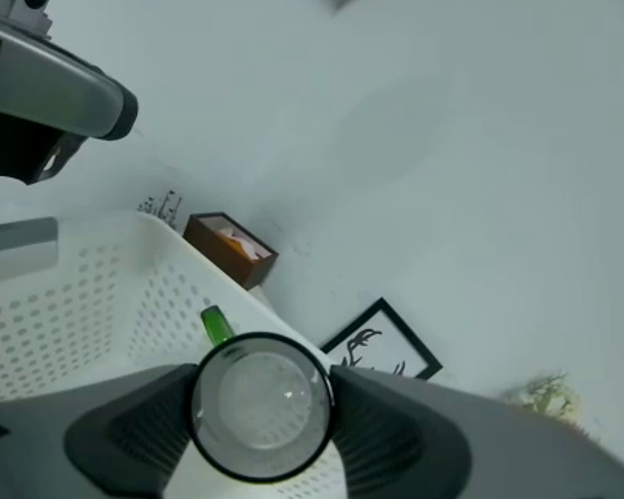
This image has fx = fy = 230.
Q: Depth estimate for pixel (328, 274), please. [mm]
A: about 456mm
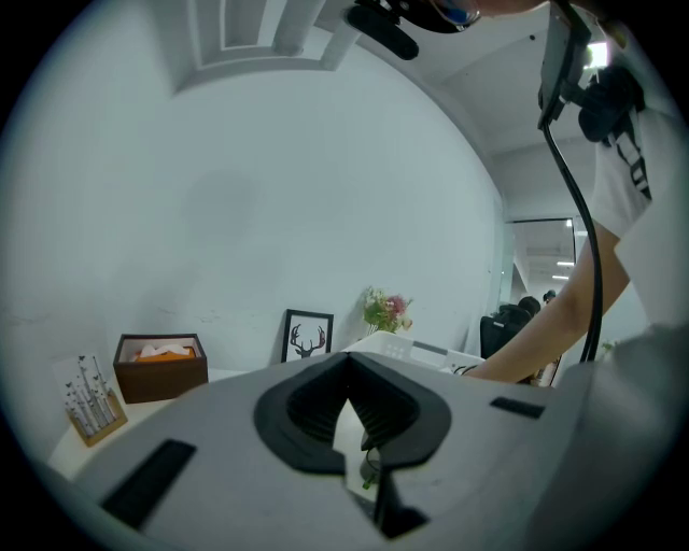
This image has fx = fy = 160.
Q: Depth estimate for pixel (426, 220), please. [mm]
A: about 675mm
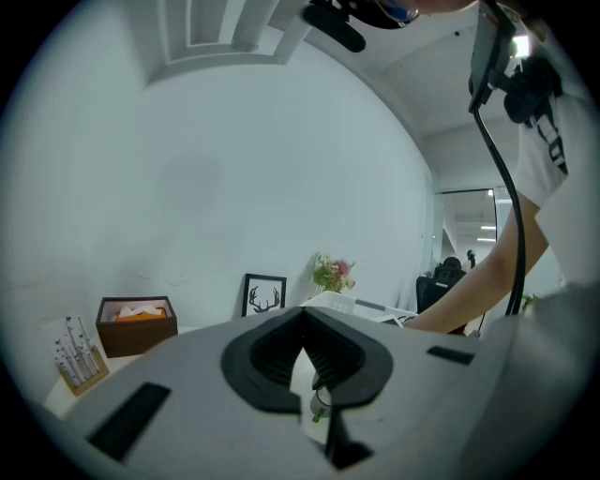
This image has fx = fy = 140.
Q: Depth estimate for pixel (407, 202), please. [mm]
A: about 953mm
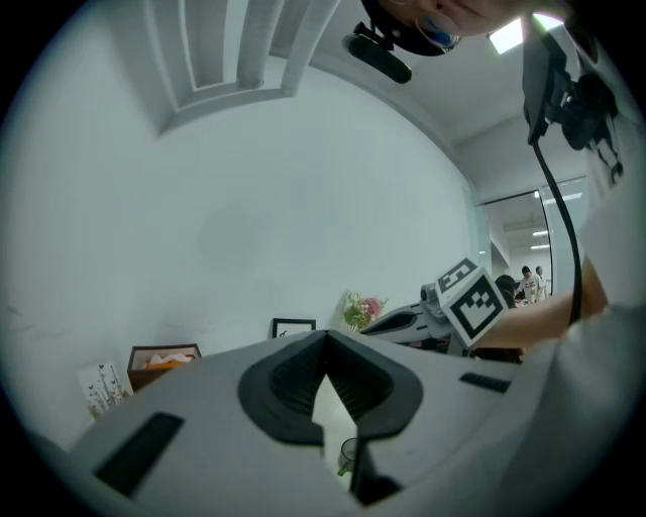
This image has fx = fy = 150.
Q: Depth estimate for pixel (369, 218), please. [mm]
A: about 602mm
